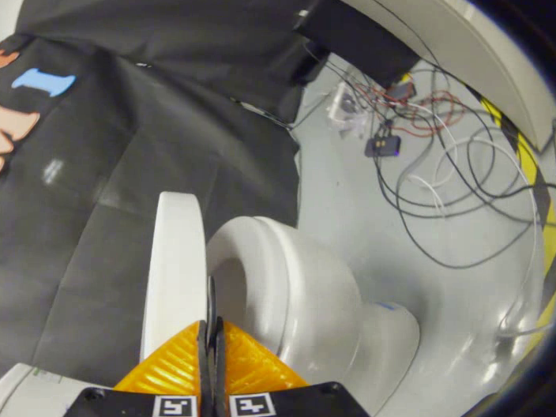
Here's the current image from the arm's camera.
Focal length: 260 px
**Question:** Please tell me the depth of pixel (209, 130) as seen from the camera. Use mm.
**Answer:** Approximately 970 millimeters.

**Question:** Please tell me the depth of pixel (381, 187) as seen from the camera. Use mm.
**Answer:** Approximately 678 millimeters.

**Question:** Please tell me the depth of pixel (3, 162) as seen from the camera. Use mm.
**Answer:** Approximately 458 millimeters.

